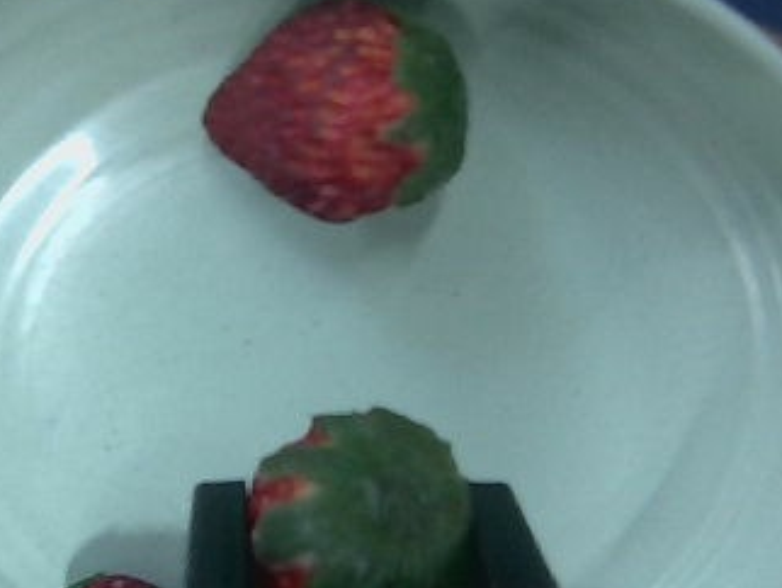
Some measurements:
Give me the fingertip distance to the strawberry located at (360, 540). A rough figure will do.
About 0.03m
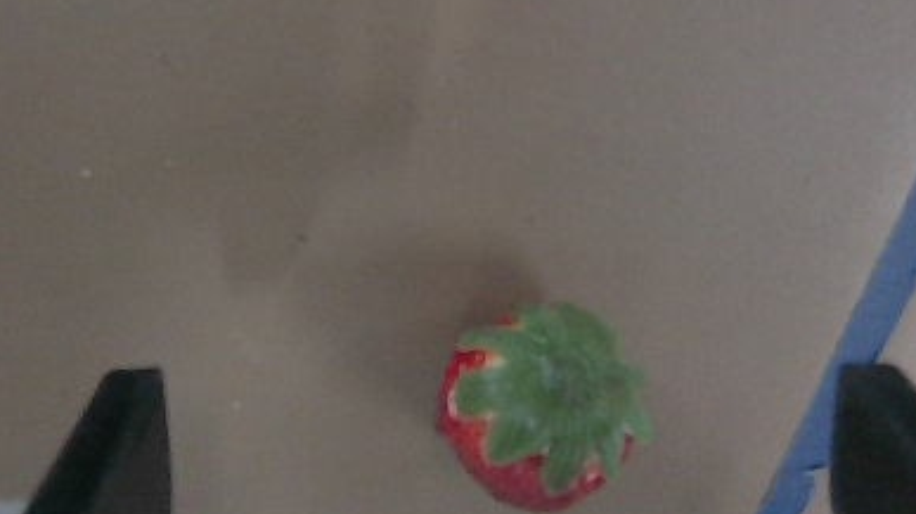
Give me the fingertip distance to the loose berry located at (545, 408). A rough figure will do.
About 0.01m
